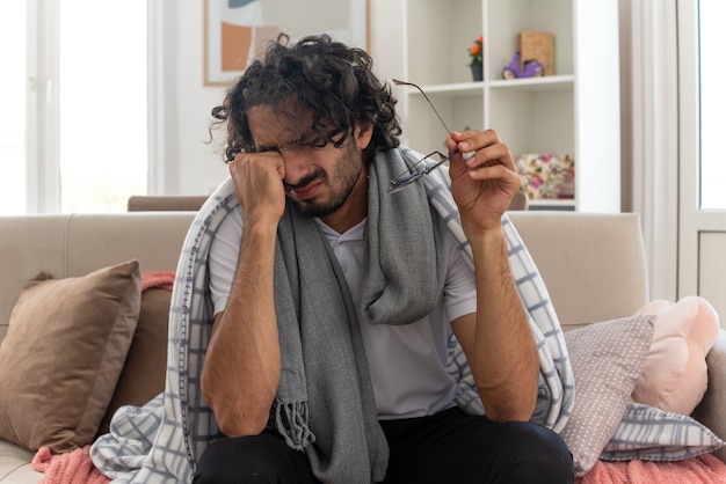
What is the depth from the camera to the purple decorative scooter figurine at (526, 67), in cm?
382.8
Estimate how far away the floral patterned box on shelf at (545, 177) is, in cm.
385.7
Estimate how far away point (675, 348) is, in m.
1.923
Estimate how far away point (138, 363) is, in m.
2.148
